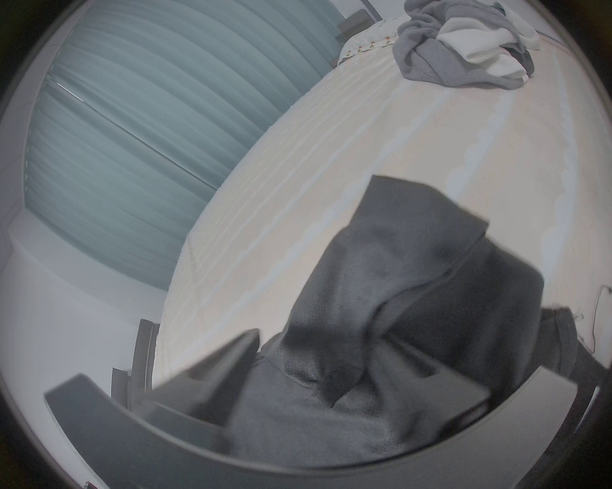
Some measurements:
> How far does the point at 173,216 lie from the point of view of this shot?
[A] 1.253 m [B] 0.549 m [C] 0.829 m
A
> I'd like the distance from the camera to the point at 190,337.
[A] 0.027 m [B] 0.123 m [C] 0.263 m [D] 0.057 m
C
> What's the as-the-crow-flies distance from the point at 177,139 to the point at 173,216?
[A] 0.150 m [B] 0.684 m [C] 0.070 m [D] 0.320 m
B
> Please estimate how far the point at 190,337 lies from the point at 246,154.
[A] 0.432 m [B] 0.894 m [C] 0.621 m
B
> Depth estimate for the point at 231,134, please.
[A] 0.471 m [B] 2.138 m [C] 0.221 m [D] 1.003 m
D
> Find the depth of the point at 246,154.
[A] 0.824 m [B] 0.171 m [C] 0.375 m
A
